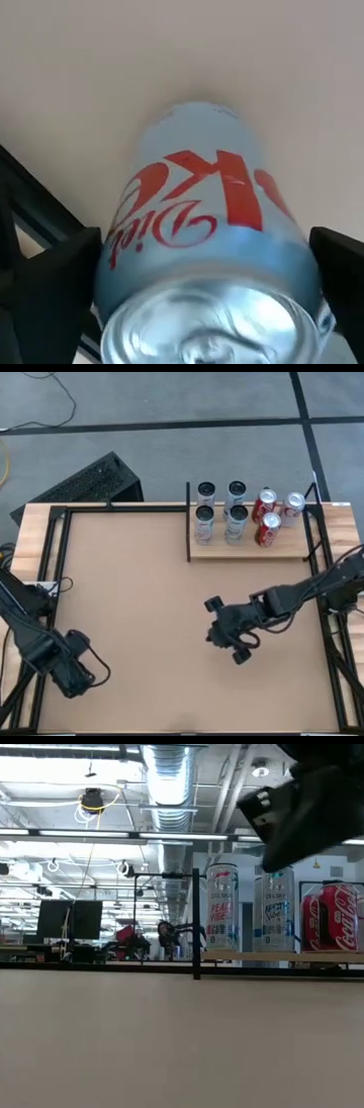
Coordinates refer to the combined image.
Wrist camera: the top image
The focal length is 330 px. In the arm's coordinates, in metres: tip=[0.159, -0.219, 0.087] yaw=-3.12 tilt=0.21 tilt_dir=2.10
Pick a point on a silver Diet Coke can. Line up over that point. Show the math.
Silver Diet Coke can: at (202, 243)
Where the gripper would land: (205, 242)
Offset right in the image ≈ -0.007 m
Offset up in the image ≈ 0.023 m
Image right, in the arm's axes = (cos(yaw), sin(yaw)) = (cos(-3.12), sin(-3.12)) = (-1.000, -0.022)
Image up, in the arm's axes = (-sin(yaw), cos(yaw)) = (0.022, -1.000)
Move = offset right * image right + offset up * image up = -0.007 * (-1.000, -0.022) + 0.023 * (0.022, -1.000) = (0.008, -0.023) m
Target = tip + move = (0.159, -0.219) + (0.008, -0.023) = (0.167, -0.242) m
Length of the move = sqrt(0.008^2 + (-0.023)^2) = 0.024 m
Already lined up (within 0.02 m)? 0.024 >= 0.02, so no
